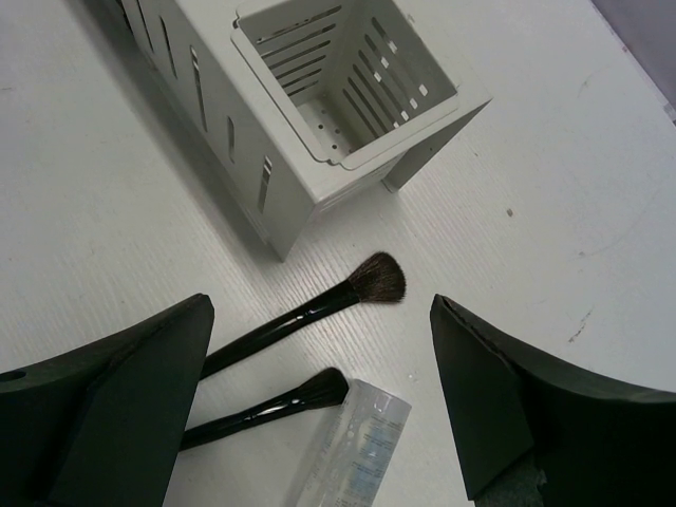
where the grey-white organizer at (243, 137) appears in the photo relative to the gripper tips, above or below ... above
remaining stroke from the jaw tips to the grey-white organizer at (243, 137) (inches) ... 3.5
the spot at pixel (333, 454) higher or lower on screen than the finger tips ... lower
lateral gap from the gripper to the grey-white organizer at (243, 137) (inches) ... left by 1.6
